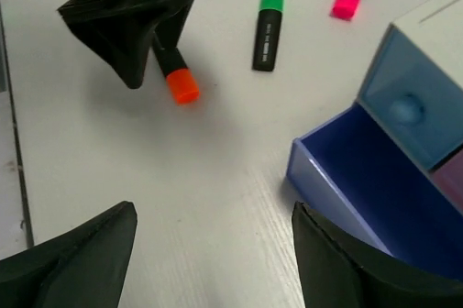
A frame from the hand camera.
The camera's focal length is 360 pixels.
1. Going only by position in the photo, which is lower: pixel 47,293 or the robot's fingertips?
pixel 47,293
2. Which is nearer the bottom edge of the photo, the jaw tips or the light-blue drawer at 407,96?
the jaw tips
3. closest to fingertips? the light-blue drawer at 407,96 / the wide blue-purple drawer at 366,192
the light-blue drawer
